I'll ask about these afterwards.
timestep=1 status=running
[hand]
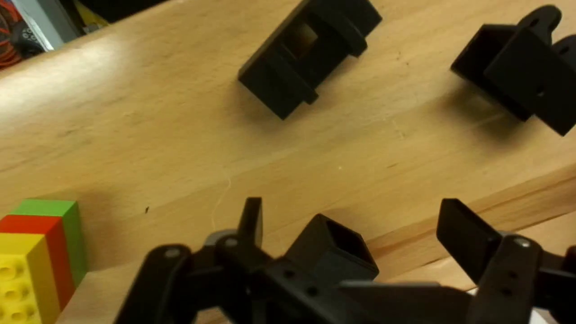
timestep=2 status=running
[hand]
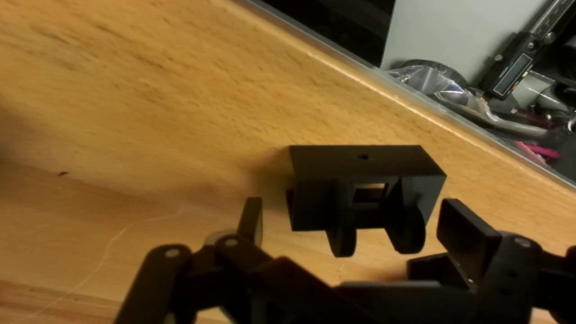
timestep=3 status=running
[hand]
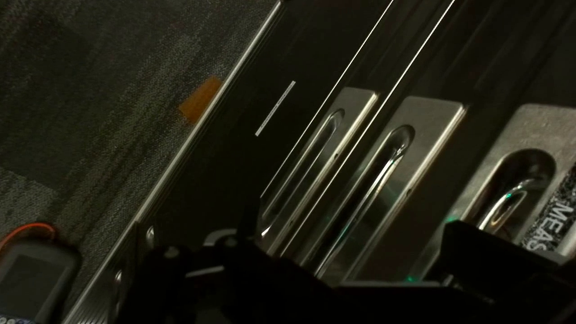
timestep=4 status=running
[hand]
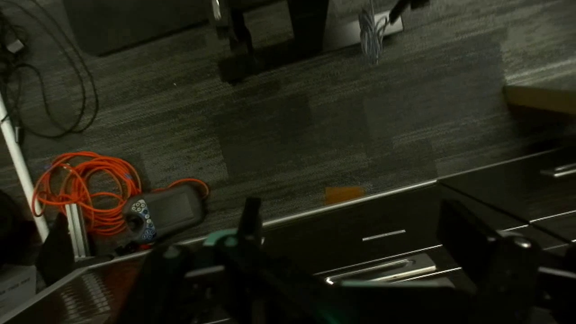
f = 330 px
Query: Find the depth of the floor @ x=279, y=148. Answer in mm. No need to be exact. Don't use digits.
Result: one thousand two hundred twelve millimetres
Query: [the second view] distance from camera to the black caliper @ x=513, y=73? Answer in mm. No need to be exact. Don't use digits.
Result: three hundred eighteen millimetres
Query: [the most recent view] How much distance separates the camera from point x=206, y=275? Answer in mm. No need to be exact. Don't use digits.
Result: one hundred eleven millimetres
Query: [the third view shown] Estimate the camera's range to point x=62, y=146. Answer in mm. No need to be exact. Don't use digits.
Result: eight hundred eleven millimetres
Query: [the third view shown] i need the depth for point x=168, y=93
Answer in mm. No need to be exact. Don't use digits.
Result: eight hundred seventy millimetres
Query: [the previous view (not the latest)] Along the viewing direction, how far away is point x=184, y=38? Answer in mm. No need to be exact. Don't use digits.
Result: eight hundred forty-four millimetres
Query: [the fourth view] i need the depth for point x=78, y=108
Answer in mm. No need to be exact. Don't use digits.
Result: one thousand two hundred seventy-eight millimetres
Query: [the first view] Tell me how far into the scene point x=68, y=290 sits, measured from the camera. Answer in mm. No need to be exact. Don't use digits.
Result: two hundred twenty millimetres
